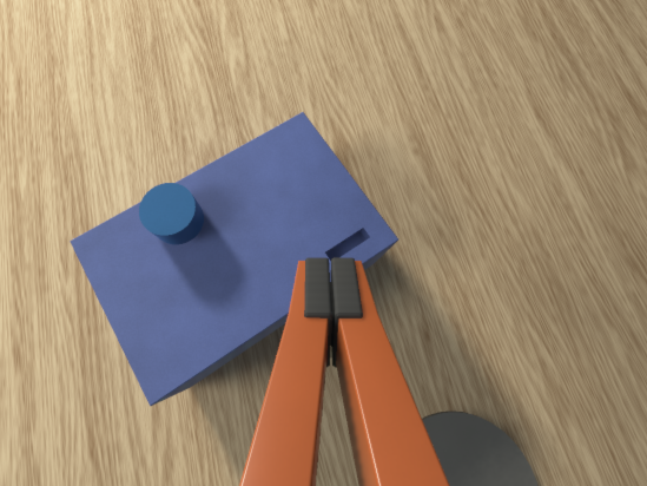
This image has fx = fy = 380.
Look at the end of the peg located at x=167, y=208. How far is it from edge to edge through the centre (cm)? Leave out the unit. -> 3
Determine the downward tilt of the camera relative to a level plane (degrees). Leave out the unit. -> 75
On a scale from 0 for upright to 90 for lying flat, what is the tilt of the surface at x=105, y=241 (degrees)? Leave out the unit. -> 90
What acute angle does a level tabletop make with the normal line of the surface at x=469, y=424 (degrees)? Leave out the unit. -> 90
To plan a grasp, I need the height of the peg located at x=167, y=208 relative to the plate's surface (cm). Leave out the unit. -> 2
